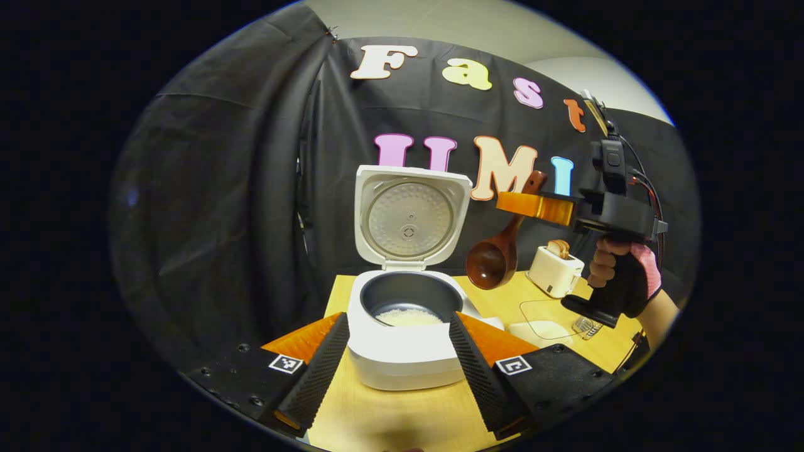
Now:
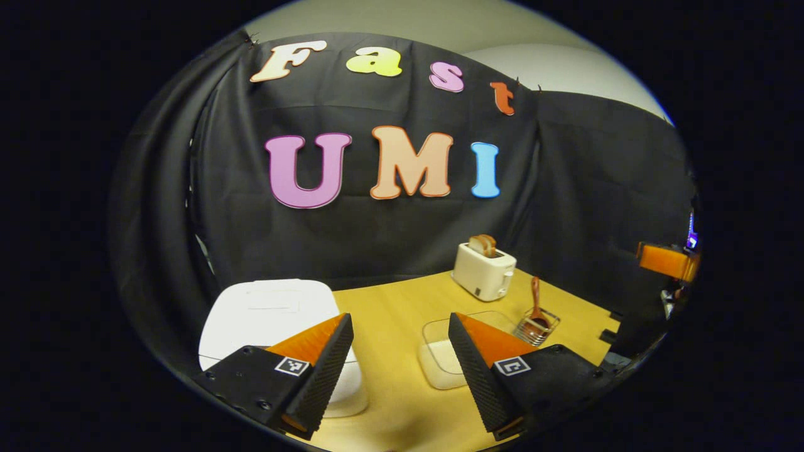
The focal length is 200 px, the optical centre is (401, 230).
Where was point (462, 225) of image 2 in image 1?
[543, 230]
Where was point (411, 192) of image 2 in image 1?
[502, 196]
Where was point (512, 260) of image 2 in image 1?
[581, 263]
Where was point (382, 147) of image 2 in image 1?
[482, 155]
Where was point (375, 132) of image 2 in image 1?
[477, 140]
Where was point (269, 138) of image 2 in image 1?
[378, 133]
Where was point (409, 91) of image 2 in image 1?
[500, 105]
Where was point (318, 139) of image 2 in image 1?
[426, 141]
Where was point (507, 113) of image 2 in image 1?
[580, 130]
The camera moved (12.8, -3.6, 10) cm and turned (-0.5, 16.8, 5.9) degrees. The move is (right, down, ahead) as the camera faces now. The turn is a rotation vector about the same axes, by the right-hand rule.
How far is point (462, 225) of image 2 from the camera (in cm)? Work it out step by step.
In image 1: (543, 230)
Lens distortion: too large to triangulate
Depth ≈ 81.6 cm
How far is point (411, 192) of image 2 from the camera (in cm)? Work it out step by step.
In image 1: (502, 196)
Lens distortion: too large to triangulate
Depth ≈ 69.6 cm
